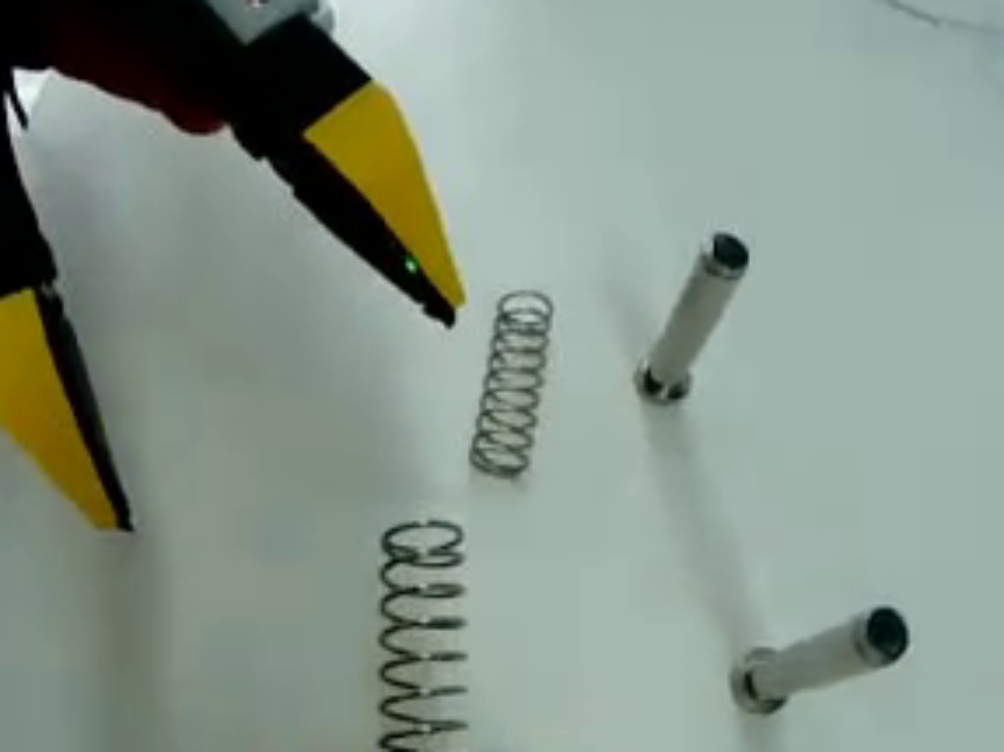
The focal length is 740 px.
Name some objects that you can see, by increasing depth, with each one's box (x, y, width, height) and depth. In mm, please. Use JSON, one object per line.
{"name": "metal cylindrical pin", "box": [731, 605, 179, 109], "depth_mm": 113}
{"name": "metal cylindrical pin", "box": [633, 234, 116, 168], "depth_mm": 192}

